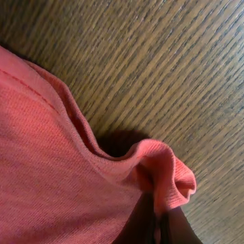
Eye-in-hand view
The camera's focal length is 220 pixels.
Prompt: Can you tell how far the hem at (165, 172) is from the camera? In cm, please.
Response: 8.3 cm

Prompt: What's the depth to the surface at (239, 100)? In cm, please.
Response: 7.0 cm

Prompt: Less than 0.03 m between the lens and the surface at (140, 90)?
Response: no

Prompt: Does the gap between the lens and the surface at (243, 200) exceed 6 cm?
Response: yes

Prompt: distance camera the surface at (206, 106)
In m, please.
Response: 0.073 m

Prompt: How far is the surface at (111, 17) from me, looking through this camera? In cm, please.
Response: 6.7 cm

